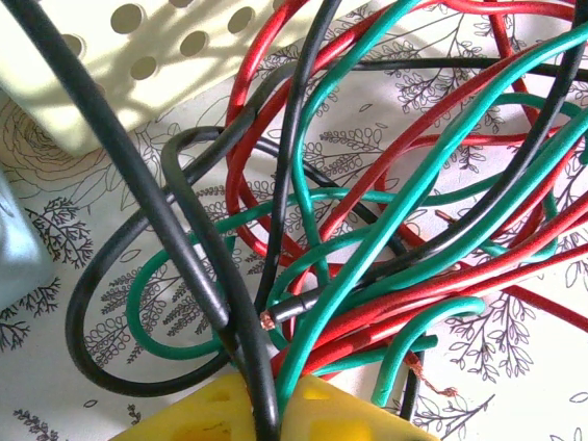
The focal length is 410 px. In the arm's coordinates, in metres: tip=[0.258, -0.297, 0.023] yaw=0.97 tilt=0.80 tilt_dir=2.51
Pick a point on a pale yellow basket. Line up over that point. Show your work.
Pale yellow basket: pixel (152, 54)
Where the gripper would land: (270, 398)
Gap right in the picture ≈ -0.030 m
Gap up in the picture ≈ 0.080 m
Picture right, in the arm's axes = (cos(yaw), sin(yaw)) = (cos(0.97), sin(0.97)) = (0.565, 0.825)
Picture up, in the arm's axes = (-sin(yaw), cos(yaw)) = (-0.825, 0.565)
Move = gap right × picture right + gap up × picture up = -0.030 × (0.565, 0.825) + 0.080 × (-0.825, 0.565) = (-0.083, 0.020) m
Target = tip + move = (0.258, -0.297) + (-0.083, 0.020) = (0.175, -0.277) m
Distance to move = √((-0.083)² + 0.020²) = 0.085 m
Lined up already (within 0.02 m)? 0.085 ≥ 0.02, so no
